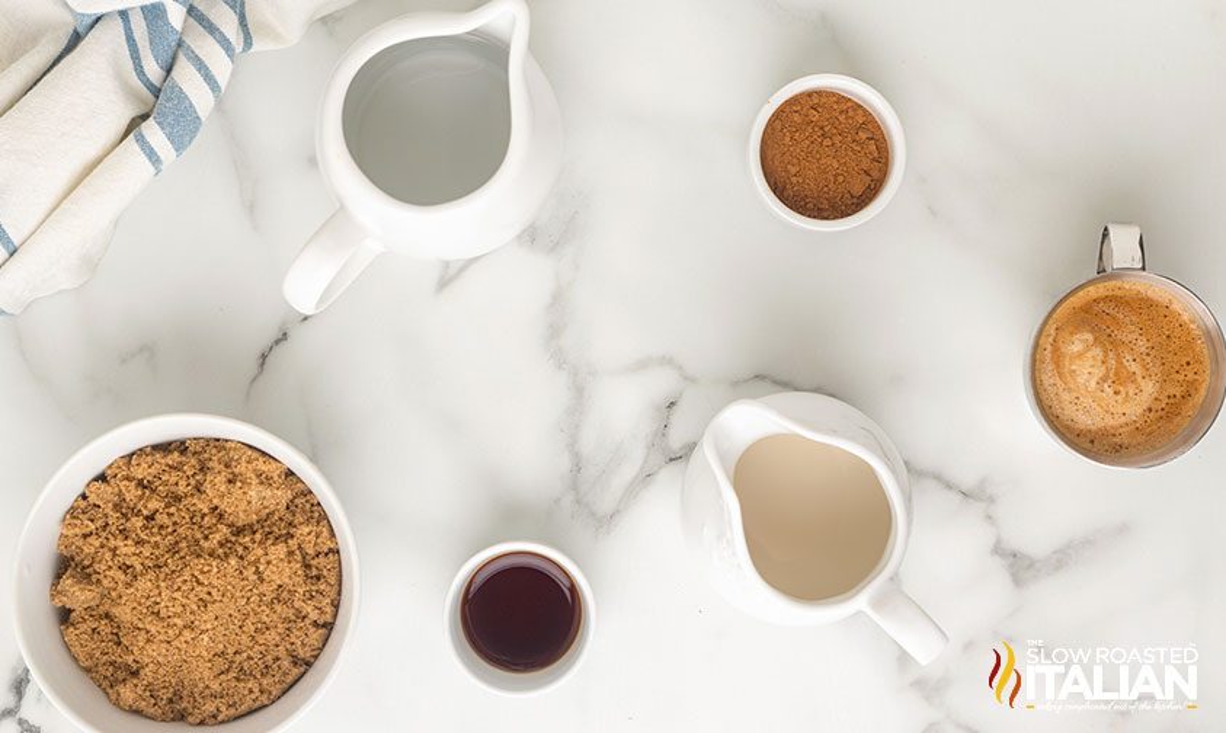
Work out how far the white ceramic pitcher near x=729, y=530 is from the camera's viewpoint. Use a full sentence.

Measured from the camera, the white ceramic pitcher near x=729, y=530 is 642mm away.

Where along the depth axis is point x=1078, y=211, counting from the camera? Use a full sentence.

In this image, the depth of point x=1078, y=211 is roughly 730mm.

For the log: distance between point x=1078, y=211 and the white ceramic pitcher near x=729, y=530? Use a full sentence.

Taking depth into account, point x=1078, y=211 and the white ceramic pitcher near x=729, y=530 are 223mm apart.

